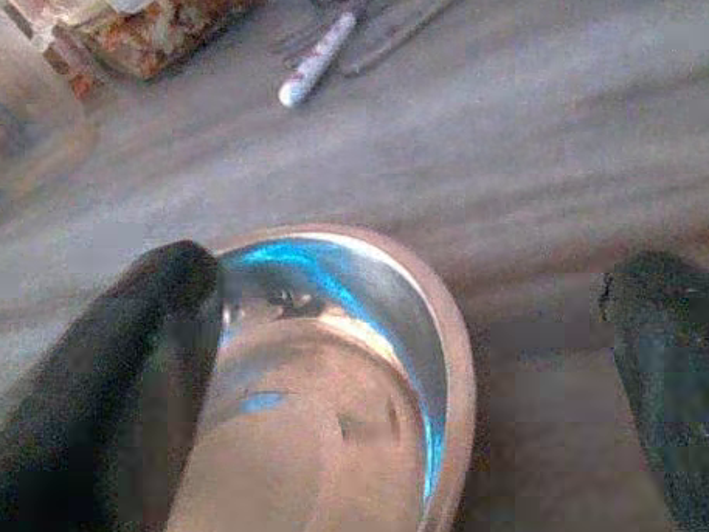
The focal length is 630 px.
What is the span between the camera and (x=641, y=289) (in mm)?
86

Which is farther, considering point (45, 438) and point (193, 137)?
point (193, 137)

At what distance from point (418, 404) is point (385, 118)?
136 mm

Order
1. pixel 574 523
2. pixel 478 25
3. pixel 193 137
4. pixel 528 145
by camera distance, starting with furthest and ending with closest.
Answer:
pixel 193 137 → pixel 478 25 → pixel 528 145 → pixel 574 523

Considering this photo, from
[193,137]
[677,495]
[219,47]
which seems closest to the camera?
[677,495]

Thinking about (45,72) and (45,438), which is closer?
(45,438)

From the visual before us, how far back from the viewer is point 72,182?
37.0 centimetres

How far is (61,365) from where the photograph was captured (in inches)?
2.57

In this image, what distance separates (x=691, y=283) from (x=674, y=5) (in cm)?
16.9

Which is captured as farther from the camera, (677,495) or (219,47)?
(219,47)

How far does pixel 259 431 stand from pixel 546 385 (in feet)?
0.239

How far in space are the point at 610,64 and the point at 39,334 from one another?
0.779 feet

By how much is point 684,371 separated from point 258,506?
105mm

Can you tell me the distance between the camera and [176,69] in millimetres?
427

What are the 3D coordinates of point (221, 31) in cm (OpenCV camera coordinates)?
(-9.4, -16.6, 44.2)

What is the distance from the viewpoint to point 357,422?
155mm

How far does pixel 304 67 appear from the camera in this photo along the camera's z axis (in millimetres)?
309

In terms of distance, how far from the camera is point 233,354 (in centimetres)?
18.3

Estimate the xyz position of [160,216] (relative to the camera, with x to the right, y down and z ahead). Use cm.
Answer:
(-8.6, -2.3, 28.3)

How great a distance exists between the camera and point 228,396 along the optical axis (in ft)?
0.577

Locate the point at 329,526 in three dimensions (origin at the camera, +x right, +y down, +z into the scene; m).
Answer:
(-0.005, 0.056, 0.138)

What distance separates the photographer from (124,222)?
0.297 metres
